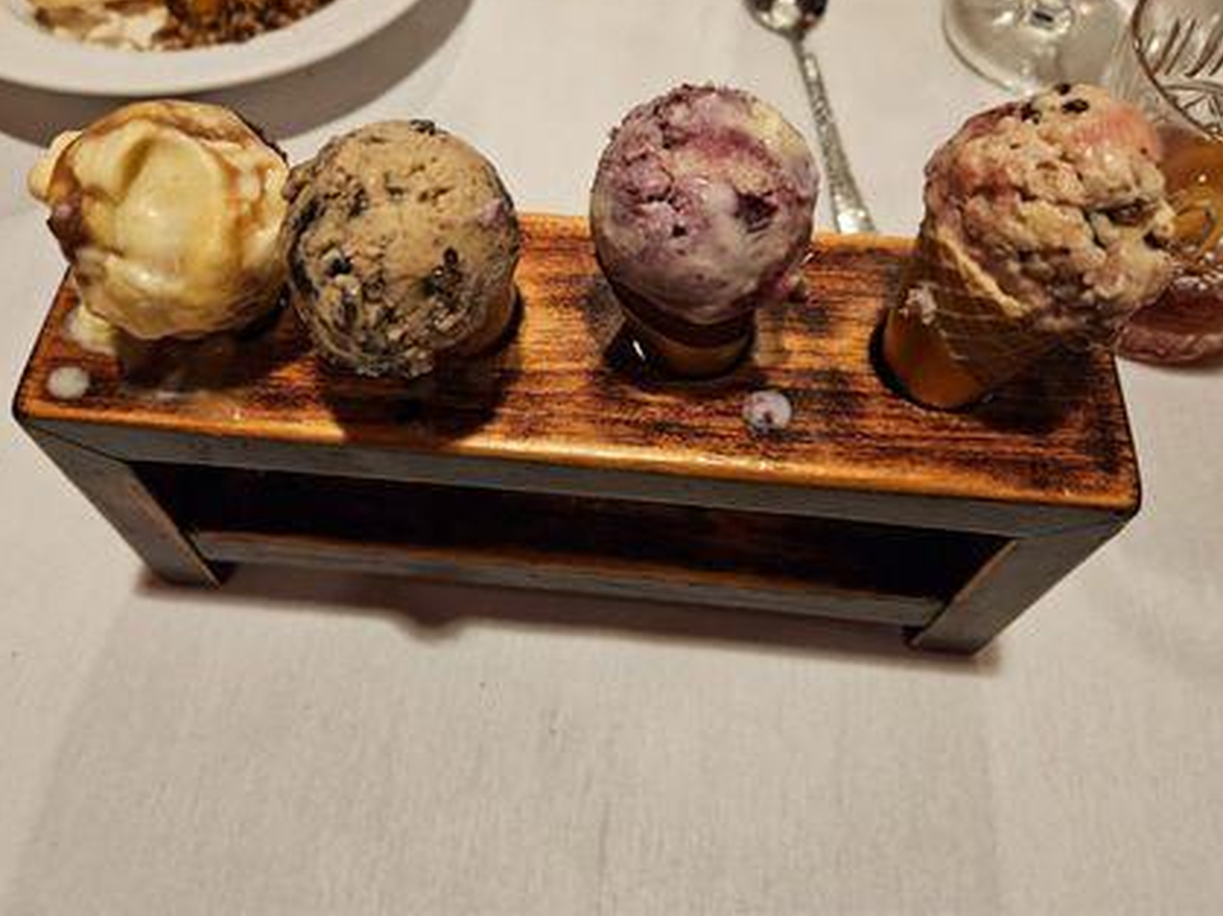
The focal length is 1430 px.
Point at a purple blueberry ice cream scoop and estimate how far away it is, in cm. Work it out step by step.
Pixel: (704, 205)
Opposite edges: (678, 319), (728, 91)
Span in pixels = sqrt((728 - 678)^2 + (319 - 91)^2) = 233 px
Physical span ≈ 5.6 cm
Depth = focal length * physical span / span in pixels = 1430 * 5.6 / 233 = 34.4 cm
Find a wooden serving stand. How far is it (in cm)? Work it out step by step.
Pixel: (611, 462)
Opposite edges: (24, 427), (1136, 488)
Span in pixels = sqrt((1136 - 24)^2 + (488 - 427)^2) = 1114 px
Physical span ≈ 30.7 cm
Depth = focal length * physical span / span in pixels = 1430 * 30.7 / 1114 = 39.4 cm
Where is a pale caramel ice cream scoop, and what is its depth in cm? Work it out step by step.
Pixel: (167, 217)
Opposite edges: (59, 135), (275, 299)
Span in pixels = sqrt((275 - 59)^2 + (299 - 135)^2) = 271 px
Physical span ≈ 6.8 cm
Depth = focal length * physical span / span in pixels = 1430 * 6.8 / 271 = 35.9 cm
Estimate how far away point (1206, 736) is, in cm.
43.7
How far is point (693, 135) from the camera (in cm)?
34.5
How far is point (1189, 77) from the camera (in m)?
0.521
